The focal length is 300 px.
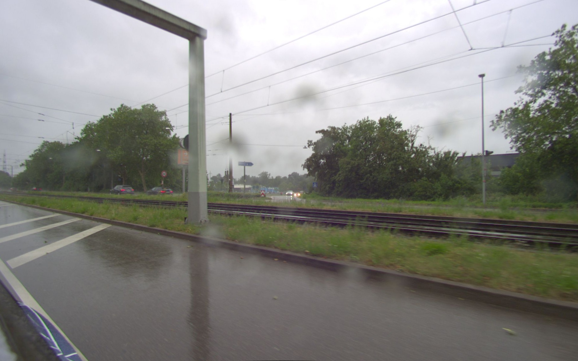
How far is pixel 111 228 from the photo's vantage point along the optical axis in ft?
34.9

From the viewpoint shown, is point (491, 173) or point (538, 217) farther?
point (491, 173)

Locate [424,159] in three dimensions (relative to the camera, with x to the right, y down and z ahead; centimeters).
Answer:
(1821, -251, 3903)

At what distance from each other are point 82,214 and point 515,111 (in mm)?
30806

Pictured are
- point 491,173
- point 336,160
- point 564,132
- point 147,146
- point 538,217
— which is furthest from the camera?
point 147,146

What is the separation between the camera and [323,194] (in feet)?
167

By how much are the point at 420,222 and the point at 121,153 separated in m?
61.6

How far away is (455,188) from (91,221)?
3366cm

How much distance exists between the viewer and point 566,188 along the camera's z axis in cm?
2772

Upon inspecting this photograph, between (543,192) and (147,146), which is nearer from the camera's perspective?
(543,192)

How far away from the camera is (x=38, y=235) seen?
31.0ft

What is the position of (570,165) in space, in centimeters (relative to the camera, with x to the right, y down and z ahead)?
(2116, -100, 2219)

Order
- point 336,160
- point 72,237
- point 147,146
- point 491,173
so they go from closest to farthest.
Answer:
point 72,237 < point 491,173 < point 336,160 < point 147,146

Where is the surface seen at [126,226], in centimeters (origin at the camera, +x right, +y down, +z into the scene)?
(-542, 156, 1029)

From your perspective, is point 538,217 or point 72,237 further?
point 538,217

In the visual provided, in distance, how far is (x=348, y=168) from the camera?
4008cm

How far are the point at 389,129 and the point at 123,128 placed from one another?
49.5 m

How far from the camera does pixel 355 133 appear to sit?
4454 centimetres

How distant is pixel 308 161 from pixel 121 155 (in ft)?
123

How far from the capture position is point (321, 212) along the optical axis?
49.9 ft

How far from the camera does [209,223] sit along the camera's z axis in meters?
9.34

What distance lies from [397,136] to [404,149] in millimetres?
2140

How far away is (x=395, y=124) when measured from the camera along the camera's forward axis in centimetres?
4257
